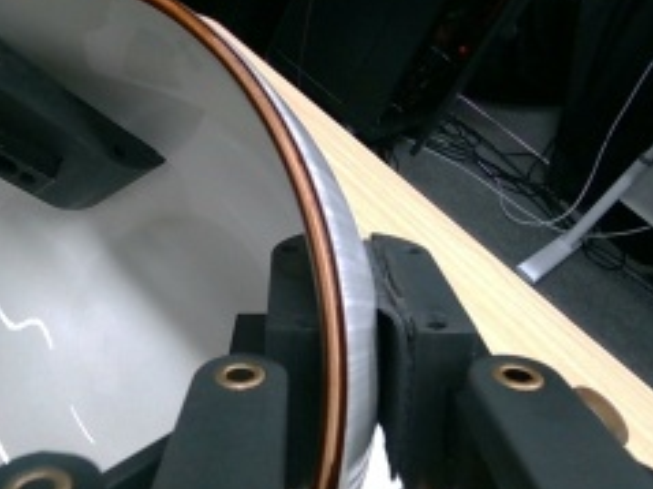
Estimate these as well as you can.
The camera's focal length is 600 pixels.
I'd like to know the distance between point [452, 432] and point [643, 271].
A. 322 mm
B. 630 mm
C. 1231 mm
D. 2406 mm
D. 2406 mm
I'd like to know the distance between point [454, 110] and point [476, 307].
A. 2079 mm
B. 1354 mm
A. 2079 mm
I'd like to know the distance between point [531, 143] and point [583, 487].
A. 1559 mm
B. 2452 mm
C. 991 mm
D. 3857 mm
B. 2452 mm
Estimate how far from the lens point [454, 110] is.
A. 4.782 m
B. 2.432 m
B. 2.432 m
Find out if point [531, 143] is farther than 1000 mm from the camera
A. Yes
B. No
A. Yes
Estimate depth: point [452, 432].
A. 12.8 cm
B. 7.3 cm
B. 7.3 cm
